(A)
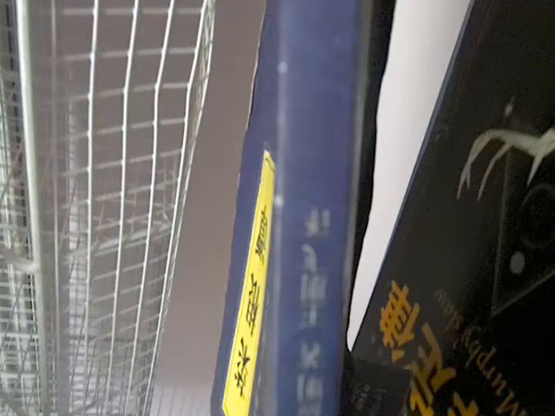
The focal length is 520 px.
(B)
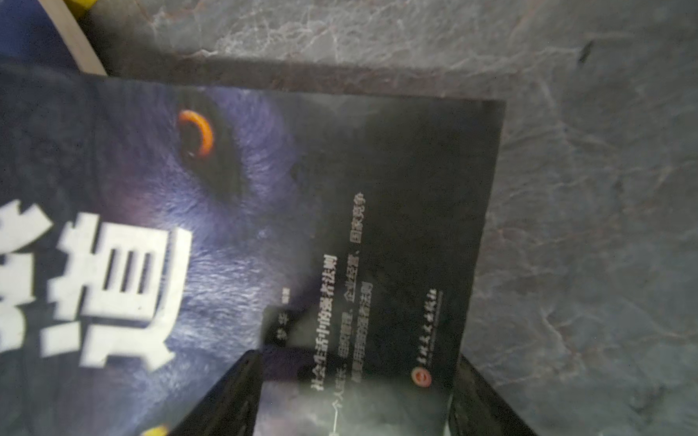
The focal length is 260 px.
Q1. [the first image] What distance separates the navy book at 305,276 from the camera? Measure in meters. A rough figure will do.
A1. 0.06 metres

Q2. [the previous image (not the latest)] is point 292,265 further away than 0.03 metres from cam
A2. Yes

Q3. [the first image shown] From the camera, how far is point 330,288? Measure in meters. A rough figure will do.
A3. 0.06 metres

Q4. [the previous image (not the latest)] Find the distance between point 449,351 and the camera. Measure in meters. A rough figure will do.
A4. 0.17 metres

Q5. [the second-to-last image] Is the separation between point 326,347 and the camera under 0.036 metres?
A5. No

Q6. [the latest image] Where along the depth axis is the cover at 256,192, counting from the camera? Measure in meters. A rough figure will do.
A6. 0.10 metres

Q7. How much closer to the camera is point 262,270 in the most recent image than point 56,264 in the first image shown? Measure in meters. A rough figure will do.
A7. 0.10 metres

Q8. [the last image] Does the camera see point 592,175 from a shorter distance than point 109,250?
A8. Yes

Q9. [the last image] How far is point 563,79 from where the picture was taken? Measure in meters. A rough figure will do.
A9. 0.07 metres

